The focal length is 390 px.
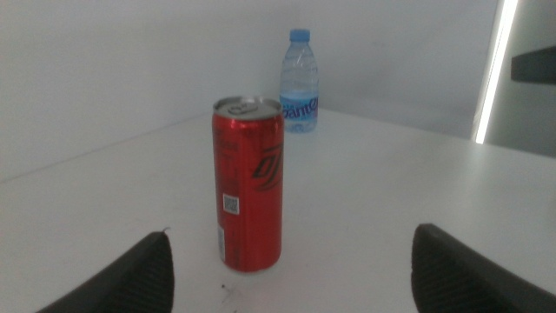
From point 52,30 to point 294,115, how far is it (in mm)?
354

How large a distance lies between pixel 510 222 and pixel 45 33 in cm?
59.0

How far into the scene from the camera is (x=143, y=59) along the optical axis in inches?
24.16

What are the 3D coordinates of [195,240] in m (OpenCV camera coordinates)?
(-0.087, 0.082, 0.393)

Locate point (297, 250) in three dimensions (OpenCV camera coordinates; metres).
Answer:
(0.015, 0.089, 0.378)

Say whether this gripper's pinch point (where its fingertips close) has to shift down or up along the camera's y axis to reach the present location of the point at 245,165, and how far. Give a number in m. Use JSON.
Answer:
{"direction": "up", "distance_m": 0.023}

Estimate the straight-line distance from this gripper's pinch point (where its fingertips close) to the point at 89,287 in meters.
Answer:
0.056

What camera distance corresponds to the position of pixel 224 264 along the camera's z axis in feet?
1.184

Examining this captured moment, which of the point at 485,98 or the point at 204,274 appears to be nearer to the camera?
the point at 204,274

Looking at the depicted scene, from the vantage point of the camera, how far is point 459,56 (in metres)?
0.729

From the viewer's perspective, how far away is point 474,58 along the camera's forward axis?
2.345ft

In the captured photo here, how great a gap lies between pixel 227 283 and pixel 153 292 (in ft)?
0.815

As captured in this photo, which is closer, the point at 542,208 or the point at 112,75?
the point at 542,208

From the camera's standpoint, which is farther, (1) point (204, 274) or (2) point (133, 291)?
(1) point (204, 274)

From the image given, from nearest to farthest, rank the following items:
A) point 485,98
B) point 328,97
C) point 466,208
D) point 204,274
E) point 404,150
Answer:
point 204,274
point 466,208
point 404,150
point 485,98
point 328,97

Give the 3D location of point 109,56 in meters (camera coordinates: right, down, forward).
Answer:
(-0.250, -0.147, 0.570)

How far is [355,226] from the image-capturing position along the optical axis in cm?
41.3

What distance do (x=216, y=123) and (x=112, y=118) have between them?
15.19 inches

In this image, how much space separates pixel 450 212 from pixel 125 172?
0.404 m

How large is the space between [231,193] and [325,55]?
0.678m

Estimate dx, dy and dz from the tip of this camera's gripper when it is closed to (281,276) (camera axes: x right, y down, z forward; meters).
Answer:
(-0.005, 0.076, 0.228)

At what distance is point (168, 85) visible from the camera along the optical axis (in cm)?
66.3

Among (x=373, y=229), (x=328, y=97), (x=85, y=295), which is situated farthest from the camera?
(x=328, y=97)

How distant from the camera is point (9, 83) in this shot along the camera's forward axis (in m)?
0.482

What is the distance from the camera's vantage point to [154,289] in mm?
104

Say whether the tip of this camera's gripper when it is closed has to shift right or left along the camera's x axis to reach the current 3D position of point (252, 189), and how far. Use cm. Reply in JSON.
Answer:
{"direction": "left", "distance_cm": 2.7}

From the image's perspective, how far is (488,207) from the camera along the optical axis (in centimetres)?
44.5
